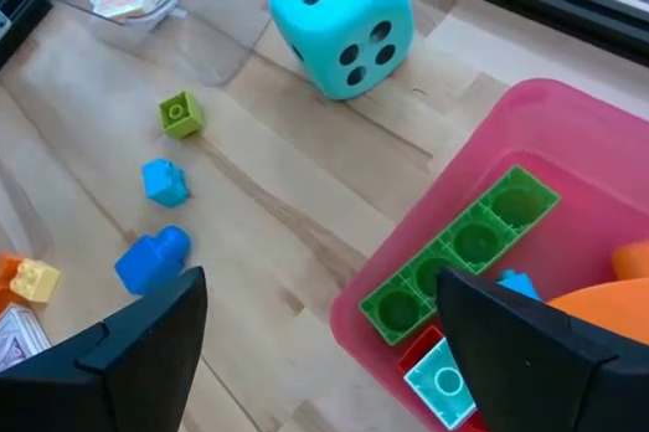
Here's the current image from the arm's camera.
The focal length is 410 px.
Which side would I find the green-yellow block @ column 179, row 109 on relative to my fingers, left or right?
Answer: left
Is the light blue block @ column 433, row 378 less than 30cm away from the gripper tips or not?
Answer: Yes
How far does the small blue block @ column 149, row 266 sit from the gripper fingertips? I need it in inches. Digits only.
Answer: 9.5
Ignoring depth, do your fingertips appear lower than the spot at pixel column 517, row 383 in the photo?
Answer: No
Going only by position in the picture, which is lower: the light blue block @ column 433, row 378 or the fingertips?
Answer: The light blue block @ column 433, row 378
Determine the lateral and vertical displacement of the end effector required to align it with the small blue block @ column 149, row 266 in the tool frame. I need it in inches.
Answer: left by 4.8, down by 3.5
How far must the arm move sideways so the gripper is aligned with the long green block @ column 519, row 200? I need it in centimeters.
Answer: right by 12.5
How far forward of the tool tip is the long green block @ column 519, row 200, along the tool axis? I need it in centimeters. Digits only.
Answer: 13.3
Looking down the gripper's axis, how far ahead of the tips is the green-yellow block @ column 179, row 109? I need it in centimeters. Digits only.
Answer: 28.9
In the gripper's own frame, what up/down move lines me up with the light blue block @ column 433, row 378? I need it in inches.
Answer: down by 3.6
